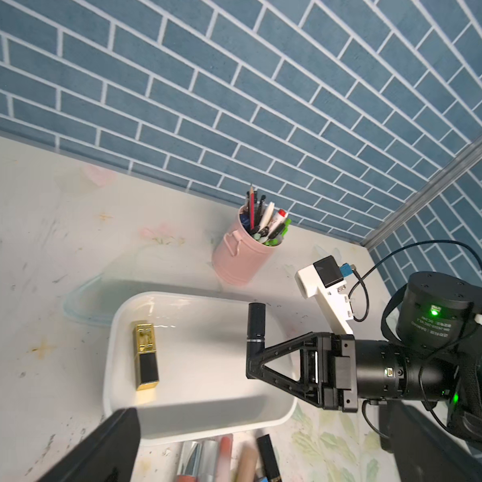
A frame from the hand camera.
In image terms, is the gold-and-black square lipstick left of the end effector? (Y/N)
=> Y.
In the approach direction, what's the distance between the fingertips and the gold-and-black square lipstick? I need it in inches.
=> 6.7 in.
